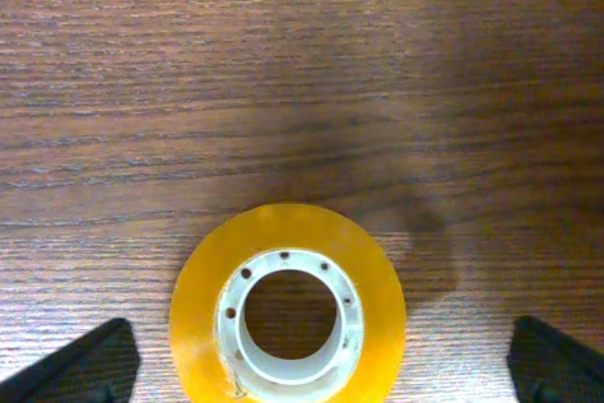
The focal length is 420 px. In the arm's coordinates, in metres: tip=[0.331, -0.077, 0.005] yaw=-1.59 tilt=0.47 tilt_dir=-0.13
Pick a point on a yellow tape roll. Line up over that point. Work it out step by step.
Yellow tape roll: at (381, 325)
Going straight down, the gripper lands at: (323, 328)
Gap right in the picture ≈ 0.013 m
Gap up in the picture ≈ 0.002 m
Picture right, in the arm's axes = (cos(yaw), sin(yaw)) = (cos(-1.59), sin(-1.59)) = (-0.019, -1.000)
Picture up, in the arm's axes = (-sin(yaw), cos(yaw)) = (1.000, -0.019)
Move = gap right * picture right + gap up * picture up = 0.013 * (-0.019, -1.000) + 0.002 * (1.000, -0.019) = (0.002, -0.013) m
New position = tip + move = (0.331, -0.077) + (0.002, -0.013) = (0.333, -0.090) m
Length of the move = sqrt(0.002^2 + (-0.013)^2) = 0.013 m
Already lined up (within 0.02 m)? 0.013 < 0.02, so yes
